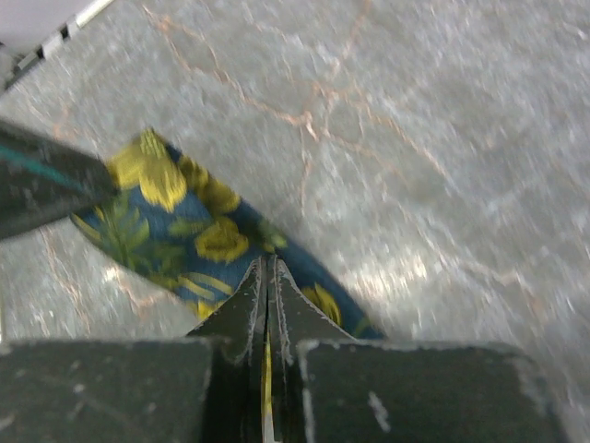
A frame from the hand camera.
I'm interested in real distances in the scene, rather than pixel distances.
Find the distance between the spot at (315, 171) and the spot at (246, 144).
around 4.0 cm

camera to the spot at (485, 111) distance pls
around 15.5 cm

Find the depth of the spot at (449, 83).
around 16.2 cm

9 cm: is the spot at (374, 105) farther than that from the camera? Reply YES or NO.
YES

